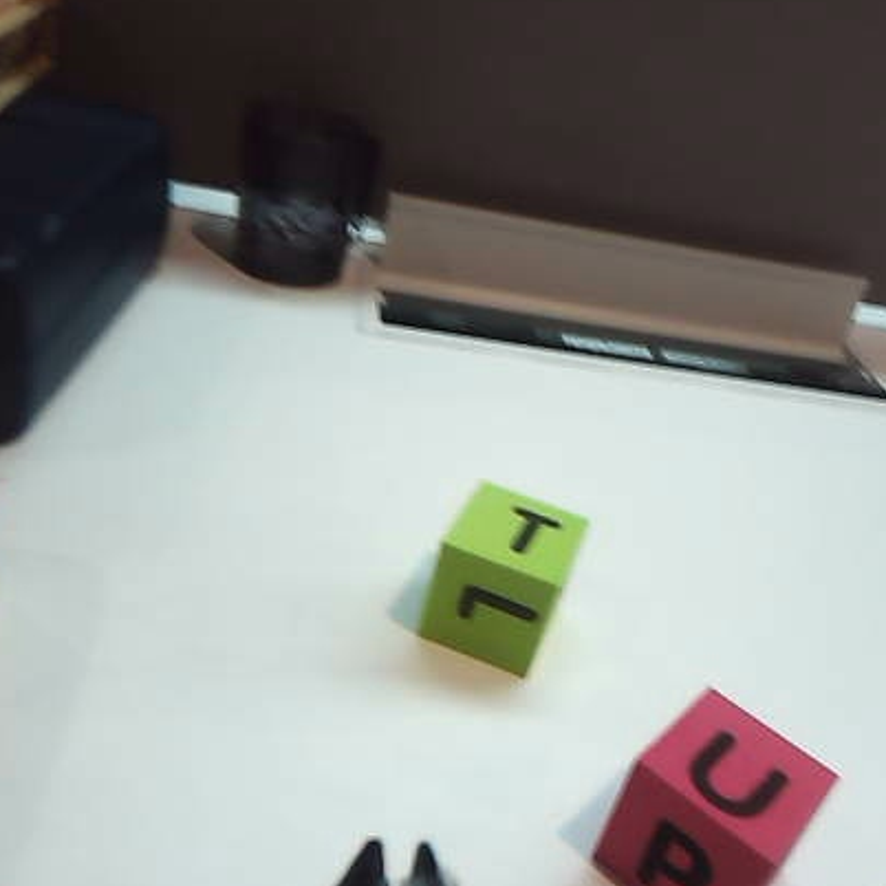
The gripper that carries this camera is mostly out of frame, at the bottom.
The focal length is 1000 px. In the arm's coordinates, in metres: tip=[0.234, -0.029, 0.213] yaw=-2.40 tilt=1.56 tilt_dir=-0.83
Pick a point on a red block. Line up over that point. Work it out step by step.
Red block: pixel (717, 818)
Spot straight below the gripper: below the picture
Error right in the picture ≈ 0.102 m
Error up in the picture ≈ 0.149 m
Picture right, in the arm's axes = (cos(yaw), sin(yaw)) = (cos(-2.40), sin(-2.40)) = (-0.737, -0.675)
Picture up, in the arm's axes = (-sin(yaw), cos(yaw)) = (0.675, -0.737)
Move = error right * picture right + error up * picture up = 0.102 * (-0.737, -0.675) + 0.149 * (0.675, -0.737) = (0.025, -0.179) m
New position = tip + move = (0.234, -0.029) + (0.025, -0.179) = (0.259, -0.208) m
Length of the move = sqrt(0.025^2 + (-0.179)^2) = 0.181 m
Already lined up (within 0.02 m)? 0.181 >= 0.02, so no
